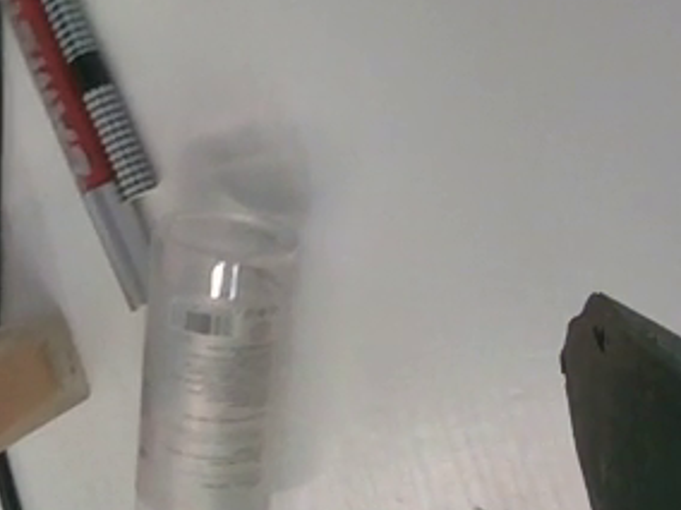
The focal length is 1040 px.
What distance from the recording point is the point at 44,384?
0.329m

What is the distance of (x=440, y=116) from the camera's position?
0.876 ft

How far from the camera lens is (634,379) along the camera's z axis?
0.411 ft

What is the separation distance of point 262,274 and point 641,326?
15.2 cm

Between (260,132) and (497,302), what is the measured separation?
8.1 centimetres

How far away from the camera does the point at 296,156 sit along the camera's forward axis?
288 millimetres

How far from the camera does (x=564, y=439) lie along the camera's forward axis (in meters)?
0.277

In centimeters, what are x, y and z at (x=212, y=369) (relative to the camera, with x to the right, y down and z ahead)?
(-3.5, 3.0, 27.6)

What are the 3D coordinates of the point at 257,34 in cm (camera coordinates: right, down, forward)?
(-2.3, -6.1, 28.3)

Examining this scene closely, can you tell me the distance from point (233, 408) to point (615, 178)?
0.379ft

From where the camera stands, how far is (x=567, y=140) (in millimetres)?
254

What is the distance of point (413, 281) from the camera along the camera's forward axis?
28.3cm

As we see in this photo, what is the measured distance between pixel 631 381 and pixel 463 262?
15.0 cm

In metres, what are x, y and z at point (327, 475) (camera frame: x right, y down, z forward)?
(-0.005, 0.065, 0.313)

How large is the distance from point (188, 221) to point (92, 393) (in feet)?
0.300

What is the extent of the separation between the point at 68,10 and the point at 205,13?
0.046 meters

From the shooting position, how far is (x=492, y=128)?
26.1 cm

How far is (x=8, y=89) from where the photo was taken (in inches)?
12.90
